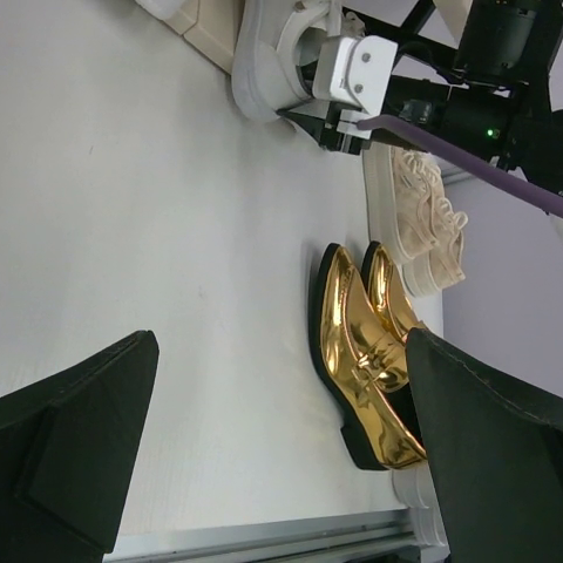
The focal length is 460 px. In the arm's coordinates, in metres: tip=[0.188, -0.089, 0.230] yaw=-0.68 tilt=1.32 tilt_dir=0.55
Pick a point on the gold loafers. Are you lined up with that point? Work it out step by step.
Gold loafers: pixel (365, 351)
Where the gripper would land if lowered vertically: (5, 374)
Gap right in the picture ≈ 0.363 m
Gap up in the picture ≈ 0.047 m
Picture right, in the arm's axes = (cos(yaw), sin(yaw)) = (cos(-0.68), sin(-0.68)) = (0.778, -0.629)
Picture up, in the arm's axes = (-sin(yaw), cos(yaw)) = (0.629, 0.778)
Move = gap right · picture right + gap up · picture up = 0.363 · (0.778, -0.629) + 0.047 · (0.629, 0.778) = (0.312, -0.192) m
Goal = tip + move = (0.188, -0.089) + (0.312, -0.192) = (0.500, -0.281) m
Distance to move = √(0.312² + (-0.192)²) = 0.366 m
Lined up (within 0.02 m)? 0.366 ≥ 0.02, so no
